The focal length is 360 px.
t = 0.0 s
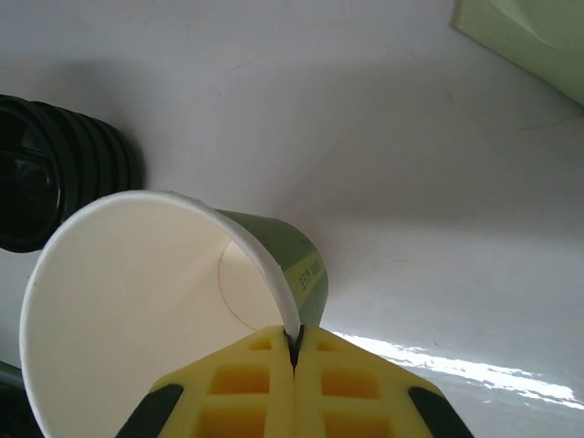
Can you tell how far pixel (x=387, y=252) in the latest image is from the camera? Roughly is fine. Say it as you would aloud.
nineteen centimetres
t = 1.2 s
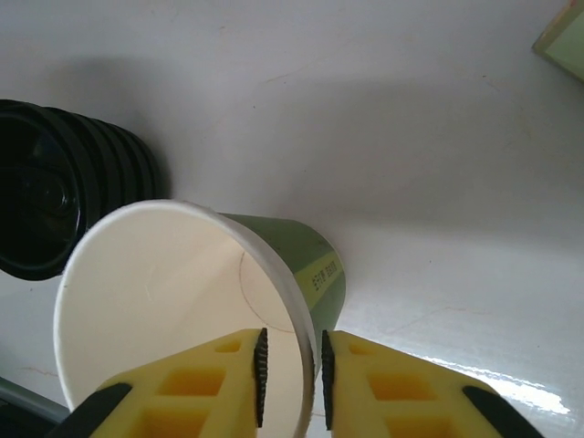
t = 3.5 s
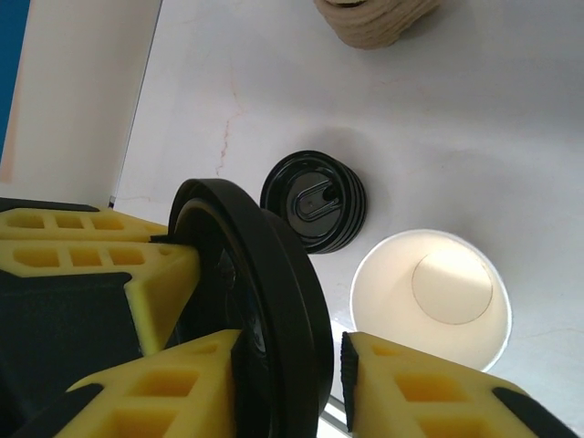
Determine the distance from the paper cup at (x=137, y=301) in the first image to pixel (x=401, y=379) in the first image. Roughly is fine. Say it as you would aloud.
eleven centimetres
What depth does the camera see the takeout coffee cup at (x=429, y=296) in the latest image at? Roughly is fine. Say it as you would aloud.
thirty centimetres
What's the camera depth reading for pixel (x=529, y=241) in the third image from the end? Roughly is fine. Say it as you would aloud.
seventeen centimetres
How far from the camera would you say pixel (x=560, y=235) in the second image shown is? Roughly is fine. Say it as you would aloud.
sixteen centimetres
